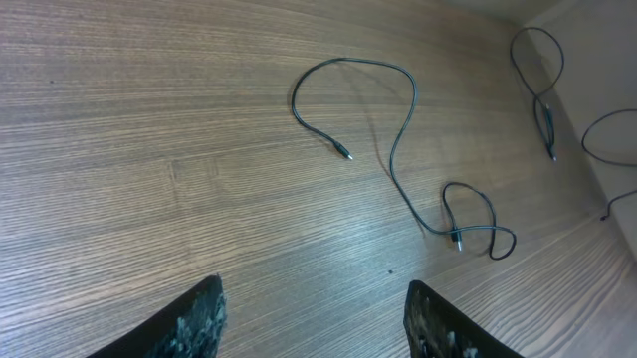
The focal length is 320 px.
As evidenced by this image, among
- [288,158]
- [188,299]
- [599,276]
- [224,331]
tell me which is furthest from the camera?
[599,276]

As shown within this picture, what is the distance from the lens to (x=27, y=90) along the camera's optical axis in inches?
9.43

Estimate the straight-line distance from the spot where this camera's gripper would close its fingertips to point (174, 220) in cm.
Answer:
20.6

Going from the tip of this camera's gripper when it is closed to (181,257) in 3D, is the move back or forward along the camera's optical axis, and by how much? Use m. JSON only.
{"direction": "forward", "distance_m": 0.163}

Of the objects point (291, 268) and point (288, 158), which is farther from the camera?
point (288, 158)

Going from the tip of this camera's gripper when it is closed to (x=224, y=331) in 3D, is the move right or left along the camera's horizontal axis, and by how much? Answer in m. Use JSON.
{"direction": "left", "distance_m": 0.075}

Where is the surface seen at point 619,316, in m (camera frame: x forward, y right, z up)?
(0.626, 0.588, -0.268)

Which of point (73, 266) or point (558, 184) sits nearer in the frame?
point (73, 266)

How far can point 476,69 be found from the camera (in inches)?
25.13

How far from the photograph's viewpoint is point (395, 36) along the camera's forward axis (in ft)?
1.712

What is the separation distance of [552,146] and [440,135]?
0.402m

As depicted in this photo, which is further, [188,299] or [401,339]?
[401,339]

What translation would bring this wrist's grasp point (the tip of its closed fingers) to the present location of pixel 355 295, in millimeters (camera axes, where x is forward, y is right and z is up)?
(235, 39, -85)

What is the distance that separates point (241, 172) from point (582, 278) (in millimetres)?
662

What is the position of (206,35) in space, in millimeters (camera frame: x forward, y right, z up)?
(336, -118, 152)

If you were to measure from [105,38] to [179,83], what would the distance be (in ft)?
0.228

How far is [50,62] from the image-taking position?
25.3 centimetres

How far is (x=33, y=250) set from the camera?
0.213 metres

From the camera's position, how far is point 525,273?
1.645ft

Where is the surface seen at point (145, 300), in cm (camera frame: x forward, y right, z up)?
(23.6, -12.8, -8.9)

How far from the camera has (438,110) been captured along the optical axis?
51.8 cm

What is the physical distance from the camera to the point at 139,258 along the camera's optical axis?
24.3cm

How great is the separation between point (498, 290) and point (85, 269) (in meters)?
0.485

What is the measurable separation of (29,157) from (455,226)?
1.505 ft

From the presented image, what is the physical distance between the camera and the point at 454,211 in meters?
0.457

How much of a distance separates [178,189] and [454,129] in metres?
0.432

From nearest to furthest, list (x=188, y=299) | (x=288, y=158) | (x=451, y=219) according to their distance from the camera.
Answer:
1. (x=188, y=299)
2. (x=288, y=158)
3. (x=451, y=219)
